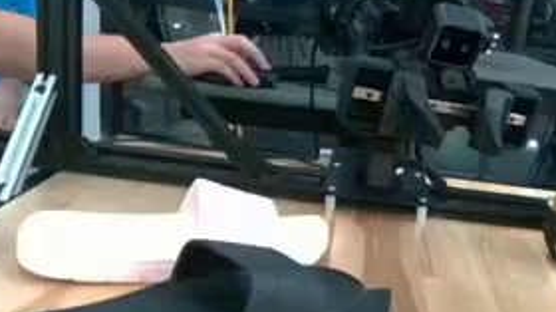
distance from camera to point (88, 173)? It's roughly 795 millimeters from the lens.
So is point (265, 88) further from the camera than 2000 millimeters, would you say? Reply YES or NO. NO
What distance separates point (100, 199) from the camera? The camera is 721 millimeters from point (100, 199).
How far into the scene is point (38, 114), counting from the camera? Its depth is about 742 millimeters.
